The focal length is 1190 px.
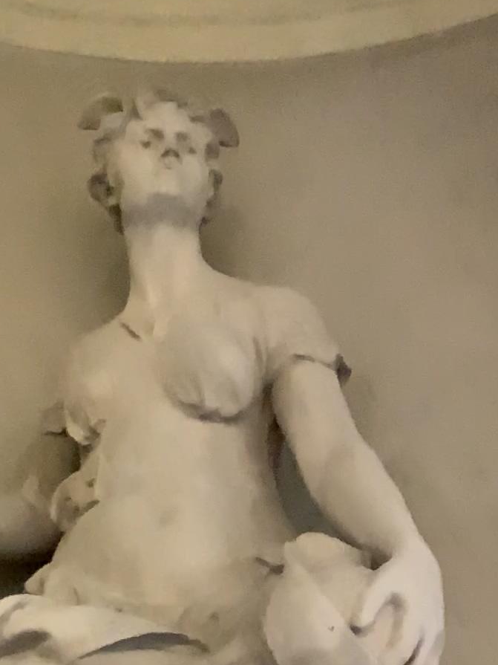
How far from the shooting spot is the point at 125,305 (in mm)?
3536

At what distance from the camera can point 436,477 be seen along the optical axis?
138 inches

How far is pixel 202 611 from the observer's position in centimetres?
261

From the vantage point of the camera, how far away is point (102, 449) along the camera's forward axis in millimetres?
3030

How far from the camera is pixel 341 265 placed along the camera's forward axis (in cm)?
389

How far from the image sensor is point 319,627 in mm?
2240

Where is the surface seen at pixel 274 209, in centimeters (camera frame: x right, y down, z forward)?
(9, -41, 406)

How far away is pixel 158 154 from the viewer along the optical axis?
10.9 ft

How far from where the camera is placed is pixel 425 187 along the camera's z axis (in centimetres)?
394

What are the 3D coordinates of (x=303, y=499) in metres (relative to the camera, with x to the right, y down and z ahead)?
(0.15, 0.46, 3.27)

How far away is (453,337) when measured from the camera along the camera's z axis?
3.66 m

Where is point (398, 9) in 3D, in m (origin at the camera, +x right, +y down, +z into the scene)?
(0.51, -1.10, 4.27)
